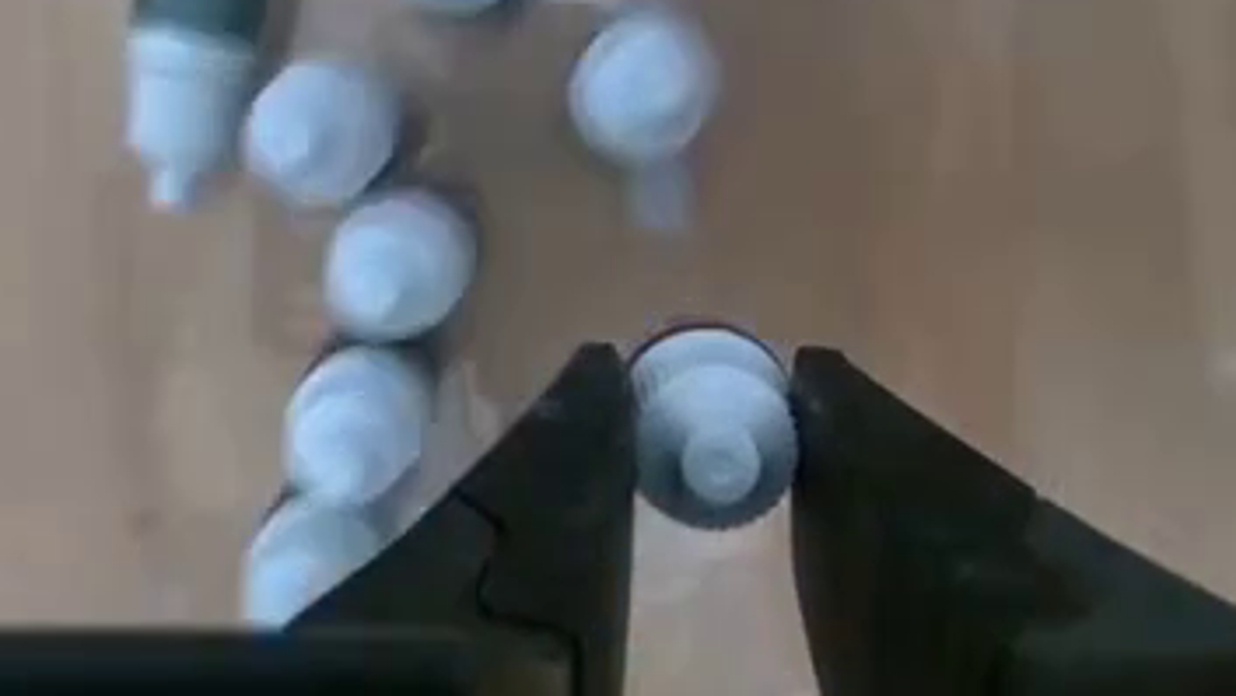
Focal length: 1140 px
Input: If this photo were rotated 90 degrees clockwise, would the food coloring bottles at (x=400, y=260) be below or above the whitish-capped bottle at (x=709, y=424)?
Output: Above.
Input: To push the whitish-capped bottle at (x=709, y=424) closer to the food coloring bottles at (x=400, y=260), which way in the camera image should the gripper shove it, right or left?
Output: Left.
Input: Moving your eyes downward from the top of the picture, which do you hit first: the whitish-capped bottle at (x=709, y=424) or the food coloring bottles at (x=400, y=260)?
Output: The food coloring bottles.
